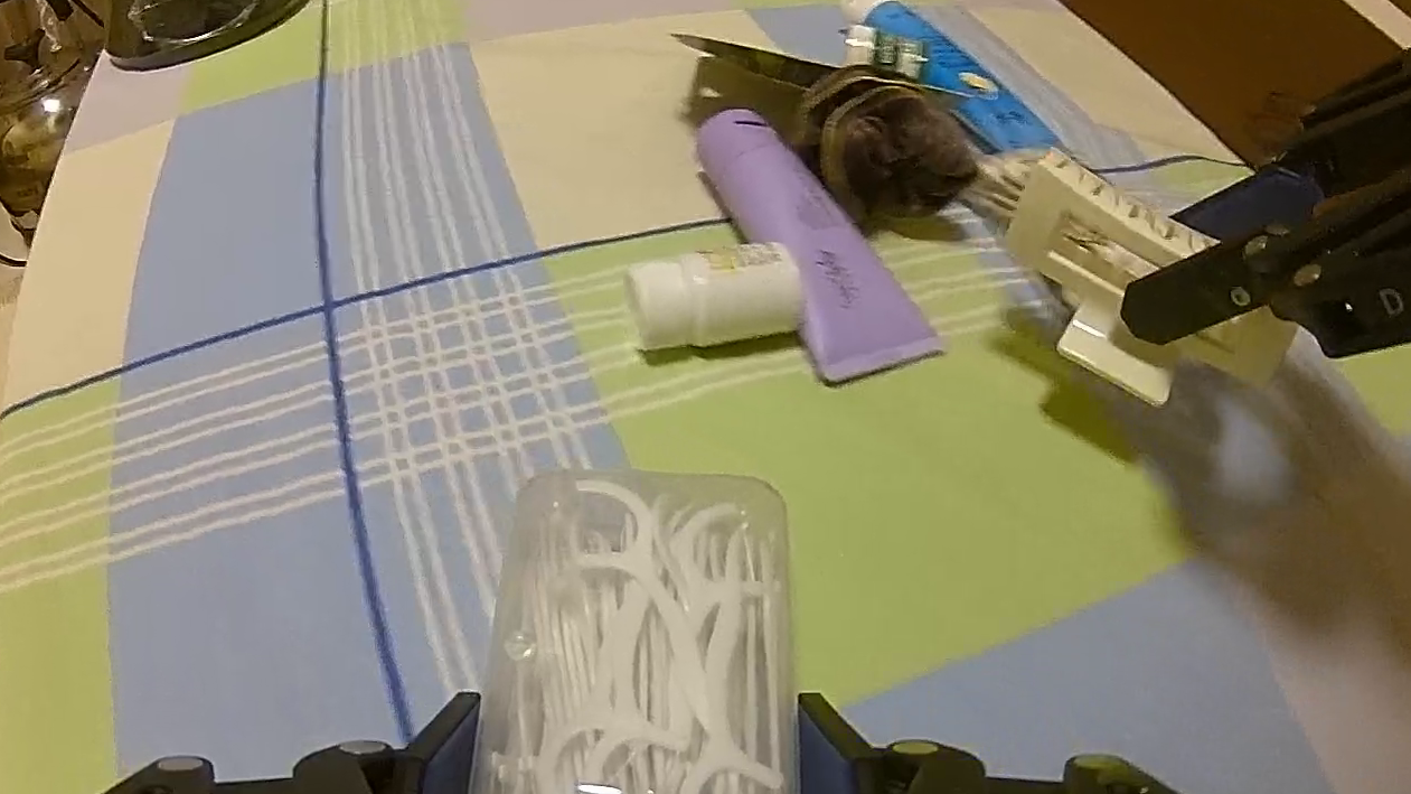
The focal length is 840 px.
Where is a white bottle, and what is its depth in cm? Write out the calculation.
Location: (717, 296)
Endpoints: (707, 251), (723, 342)
Size in the image = √((723 − 707)² + (342 − 251)²) = 92 px
True size ≈ 2.6 cm
Distance = focal length × true size / size in the image = 840 × 2.6 / 92 = 23.7 cm
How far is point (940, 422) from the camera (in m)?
0.224
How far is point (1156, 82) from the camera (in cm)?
37.1
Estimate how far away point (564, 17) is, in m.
0.359
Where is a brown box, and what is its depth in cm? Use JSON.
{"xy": [1215, 12], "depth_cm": 30.7}
